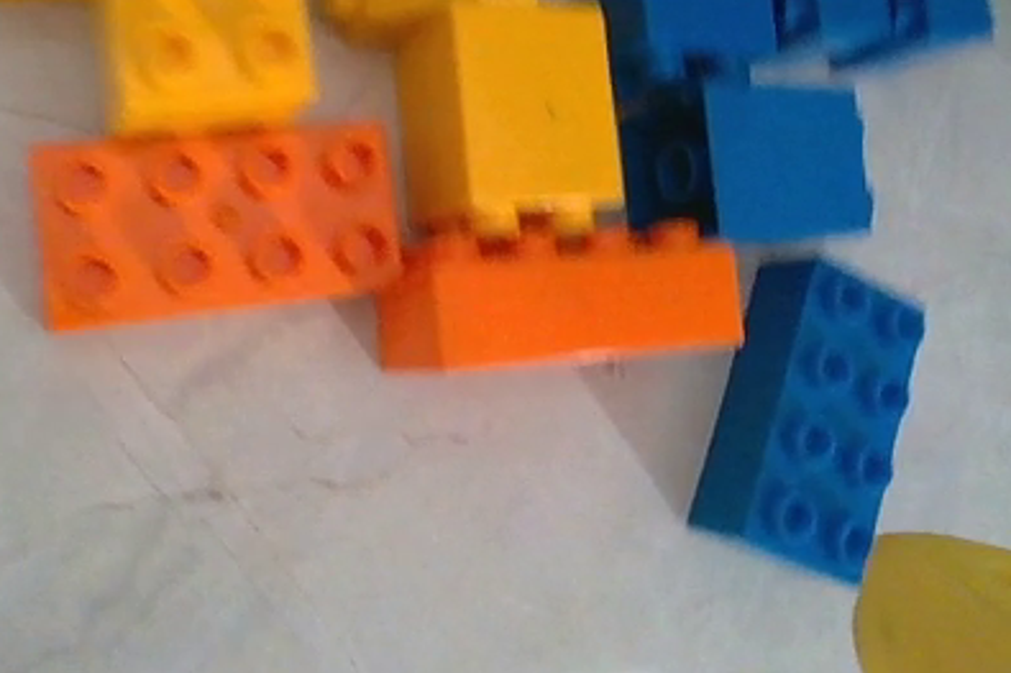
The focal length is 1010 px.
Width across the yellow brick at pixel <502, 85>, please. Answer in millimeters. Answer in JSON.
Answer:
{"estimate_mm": 41}
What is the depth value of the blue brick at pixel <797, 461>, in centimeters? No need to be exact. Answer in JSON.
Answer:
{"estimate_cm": 21}
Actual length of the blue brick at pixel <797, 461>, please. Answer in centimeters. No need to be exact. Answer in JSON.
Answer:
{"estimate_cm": 6}
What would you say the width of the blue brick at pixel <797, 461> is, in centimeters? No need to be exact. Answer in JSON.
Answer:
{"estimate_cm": 4}
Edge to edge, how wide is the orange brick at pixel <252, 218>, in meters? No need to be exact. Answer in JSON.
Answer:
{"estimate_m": 0.03}
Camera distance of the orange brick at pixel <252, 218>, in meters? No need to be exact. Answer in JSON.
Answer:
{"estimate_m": 0.18}
